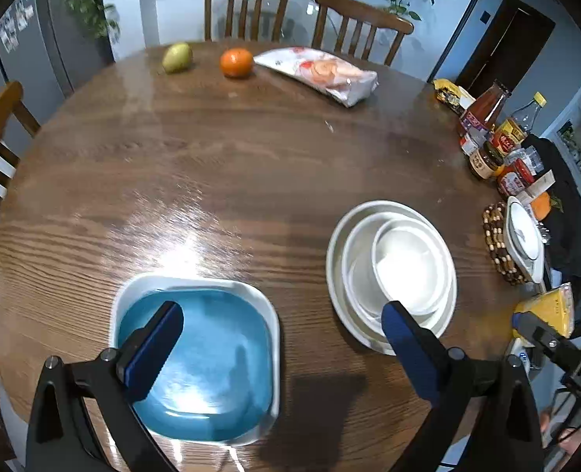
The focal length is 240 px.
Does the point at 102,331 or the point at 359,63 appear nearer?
the point at 102,331

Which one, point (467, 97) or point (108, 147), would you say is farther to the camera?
point (467, 97)

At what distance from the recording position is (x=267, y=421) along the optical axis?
0.150 m

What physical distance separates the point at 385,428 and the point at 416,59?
1779 millimetres

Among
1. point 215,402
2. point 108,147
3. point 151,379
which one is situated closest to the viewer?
point 151,379

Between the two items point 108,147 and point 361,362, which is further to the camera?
point 108,147

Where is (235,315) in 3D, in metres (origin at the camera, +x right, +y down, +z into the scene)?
(-0.046, 0.066, 0.188)

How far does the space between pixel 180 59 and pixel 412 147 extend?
0.463 meters

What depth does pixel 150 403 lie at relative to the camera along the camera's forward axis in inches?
5.59

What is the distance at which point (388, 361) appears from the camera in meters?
0.214

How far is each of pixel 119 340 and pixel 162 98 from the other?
1.219ft

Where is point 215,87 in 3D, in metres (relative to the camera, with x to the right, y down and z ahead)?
(-0.128, -0.257, 0.344)

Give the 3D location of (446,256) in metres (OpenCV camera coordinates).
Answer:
(0.158, 0.021, 0.204)

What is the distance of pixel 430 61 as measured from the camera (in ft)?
3.495

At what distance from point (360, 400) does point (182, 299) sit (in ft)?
0.648

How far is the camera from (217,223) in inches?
9.63

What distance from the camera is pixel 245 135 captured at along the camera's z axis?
303 millimetres

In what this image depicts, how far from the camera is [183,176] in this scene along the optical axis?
0.855ft

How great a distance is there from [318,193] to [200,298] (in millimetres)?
179

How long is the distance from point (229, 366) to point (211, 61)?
53.9 cm

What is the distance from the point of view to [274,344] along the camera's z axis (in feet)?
0.597

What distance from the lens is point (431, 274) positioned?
0.659ft

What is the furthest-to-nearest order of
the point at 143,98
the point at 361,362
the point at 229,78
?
the point at 229,78
the point at 143,98
the point at 361,362
